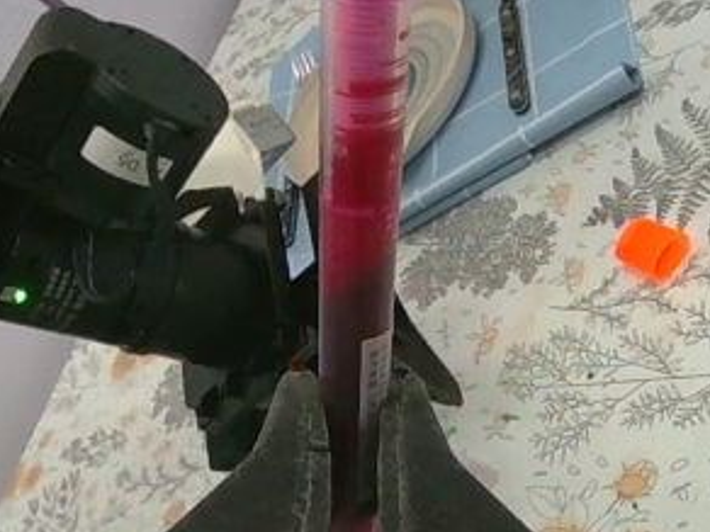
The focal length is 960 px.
greater camera distance (the surface at (217, 365), the surface at (117, 511)): surface at (117, 511)
greater camera distance (the surface at (567, 433), the surface at (292, 445)): surface at (567, 433)
greater camera distance (the surface at (237, 358), the surface at (684, 190)): surface at (684, 190)
the surface at (234, 103) observed depth (mm): 965
Euclidean distance the surface at (292, 445) to the surface at (117, 511) (mm): 656
measured distance the surface at (567, 433) to the surface at (234, 103) (mm): 601
true distance the surface at (217, 365) to the surface at (684, 190) (mm): 257
